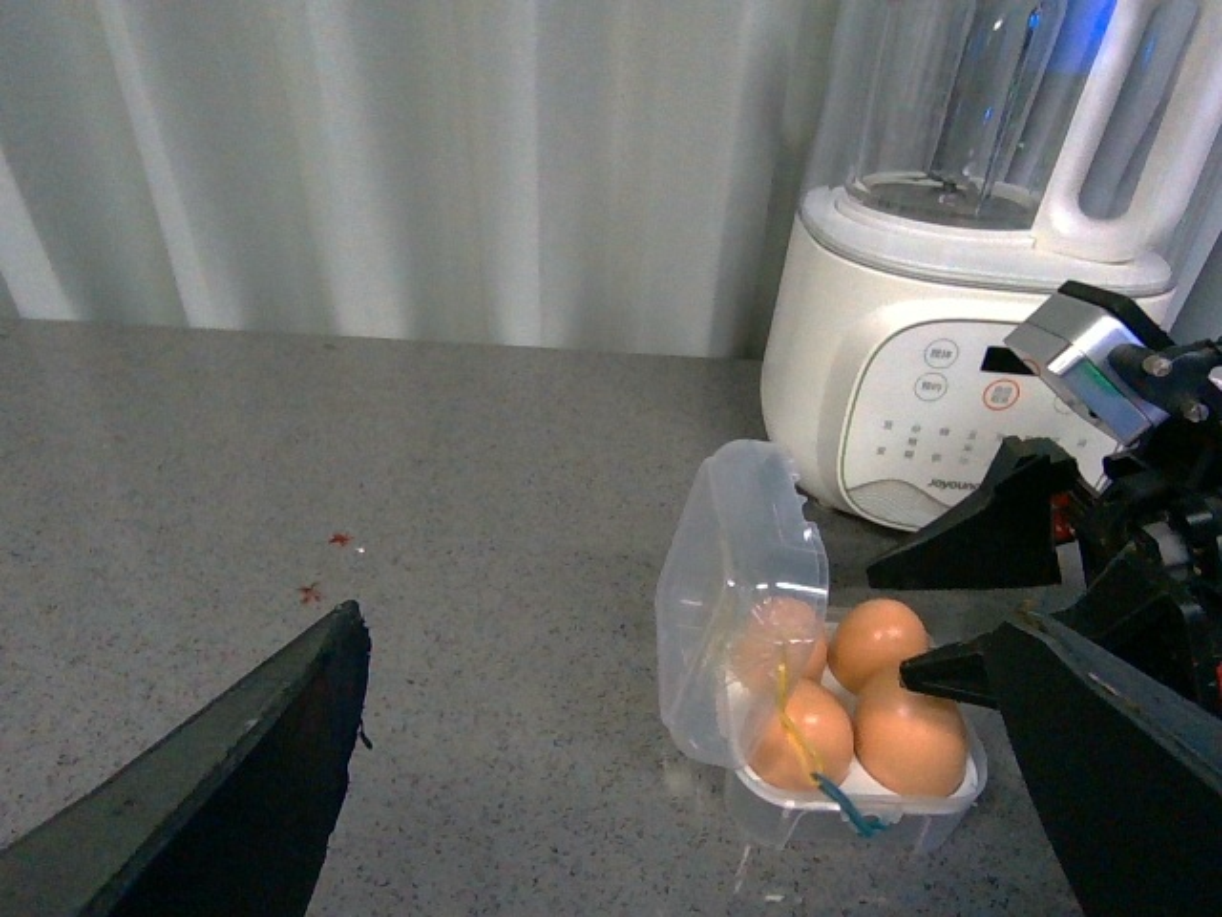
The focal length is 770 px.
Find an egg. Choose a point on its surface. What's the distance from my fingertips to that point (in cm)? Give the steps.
Where the fingertips would meet: at (676, 631), depth ~ 10.2 cm
Egg: at (881, 635), depth ~ 32.3 cm
Forward = object depth - fingertip depth = 32.3 - 10.2 = 22.1 cm
Right of the fingertips ~ 10.6 cm
Down from the fingertips ~ 4.9 cm
Distance = sqrt(forward**2 + right**2 + down**2) = sqrt(22.1**2 + 10.6**2 + 4.9**2) = 25.0 cm
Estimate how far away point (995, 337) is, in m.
0.381
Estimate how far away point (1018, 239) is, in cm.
41.6
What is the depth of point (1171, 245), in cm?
39.3
